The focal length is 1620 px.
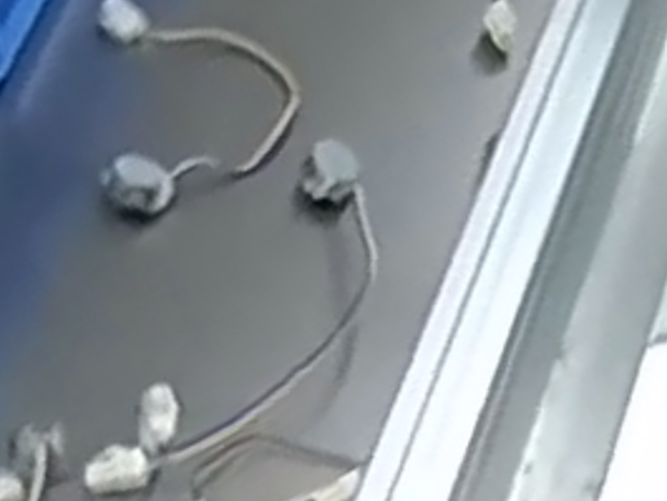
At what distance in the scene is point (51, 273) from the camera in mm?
811

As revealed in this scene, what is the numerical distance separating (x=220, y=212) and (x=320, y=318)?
0.228ft

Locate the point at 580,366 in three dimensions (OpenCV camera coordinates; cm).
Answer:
(10.5, 4.9, 68.7)

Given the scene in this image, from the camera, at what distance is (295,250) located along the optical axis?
2.444ft

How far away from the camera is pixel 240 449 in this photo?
2.165ft

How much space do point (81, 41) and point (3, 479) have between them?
253 mm

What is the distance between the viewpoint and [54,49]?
819mm

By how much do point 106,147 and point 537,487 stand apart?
29.1 centimetres

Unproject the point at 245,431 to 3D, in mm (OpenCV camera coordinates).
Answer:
(-36, 74, 666)

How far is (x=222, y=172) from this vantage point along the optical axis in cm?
75.8

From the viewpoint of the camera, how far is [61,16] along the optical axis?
819mm

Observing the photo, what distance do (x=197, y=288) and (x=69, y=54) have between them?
0.14 m

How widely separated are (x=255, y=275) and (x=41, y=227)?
0.13m

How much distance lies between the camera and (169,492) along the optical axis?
662 millimetres

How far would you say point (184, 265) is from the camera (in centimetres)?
76.8

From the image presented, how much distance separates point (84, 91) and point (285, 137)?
124mm

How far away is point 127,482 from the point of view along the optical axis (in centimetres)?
65.9

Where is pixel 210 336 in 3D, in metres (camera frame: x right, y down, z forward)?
(-0.058, 0.040, 0.764)
